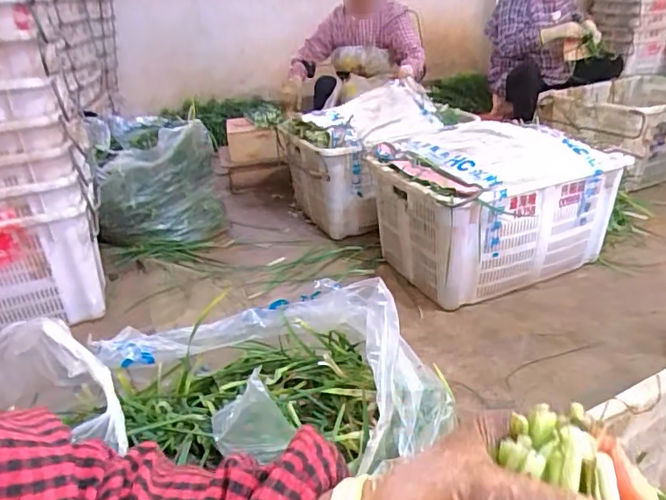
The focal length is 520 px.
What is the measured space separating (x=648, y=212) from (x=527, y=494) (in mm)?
2211

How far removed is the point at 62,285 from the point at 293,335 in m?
0.997

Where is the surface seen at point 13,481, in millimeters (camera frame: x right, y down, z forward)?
(-148, 107, 245)

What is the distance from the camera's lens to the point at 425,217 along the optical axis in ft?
4.845

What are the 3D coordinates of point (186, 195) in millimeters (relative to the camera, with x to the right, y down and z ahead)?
(-546, -203, 1967)

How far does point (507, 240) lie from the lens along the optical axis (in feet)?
4.847

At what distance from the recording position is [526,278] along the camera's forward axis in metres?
1.608

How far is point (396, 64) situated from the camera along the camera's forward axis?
2506 millimetres

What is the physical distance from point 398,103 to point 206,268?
99.0 centimetres

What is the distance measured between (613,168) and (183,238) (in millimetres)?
1499

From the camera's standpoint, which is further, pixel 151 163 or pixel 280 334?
pixel 151 163

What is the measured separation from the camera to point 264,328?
81.2 centimetres

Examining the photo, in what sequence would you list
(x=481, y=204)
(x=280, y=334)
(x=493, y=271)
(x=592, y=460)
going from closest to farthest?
1. (x=592, y=460)
2. (x=280, y=334)
3. (x=481, y=204)
4. (x=493, y=271)

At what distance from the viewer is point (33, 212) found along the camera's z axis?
1.388 meters

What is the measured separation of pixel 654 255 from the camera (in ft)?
6.026

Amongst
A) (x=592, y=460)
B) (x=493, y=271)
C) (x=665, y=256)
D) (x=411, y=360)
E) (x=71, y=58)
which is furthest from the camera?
(x=71, y=58)

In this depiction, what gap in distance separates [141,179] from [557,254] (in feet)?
4.710

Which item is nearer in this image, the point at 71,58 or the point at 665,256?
the point at 665,256

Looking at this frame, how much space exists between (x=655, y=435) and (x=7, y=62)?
58.32 inches

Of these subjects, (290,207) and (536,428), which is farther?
(290,207)

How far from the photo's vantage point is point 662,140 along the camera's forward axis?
2231 millimetres

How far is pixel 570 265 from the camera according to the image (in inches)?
66.88

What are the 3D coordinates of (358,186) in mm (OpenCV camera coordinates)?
(97, -243, 1983)
